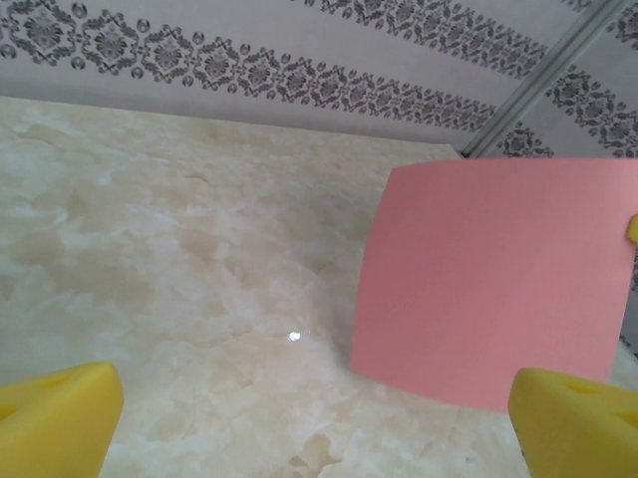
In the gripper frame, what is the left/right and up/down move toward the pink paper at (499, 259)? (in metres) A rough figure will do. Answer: Shift 0.13 m to the right and 0.06 m down.
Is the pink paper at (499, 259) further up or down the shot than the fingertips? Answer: In the shot, the pink paper at (499, 259) appears further up.
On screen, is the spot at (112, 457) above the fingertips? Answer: No.
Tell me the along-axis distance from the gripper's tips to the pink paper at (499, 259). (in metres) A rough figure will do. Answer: Around 0.17 m to go.
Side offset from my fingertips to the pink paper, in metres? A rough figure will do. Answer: It's 0.13 m to the right.
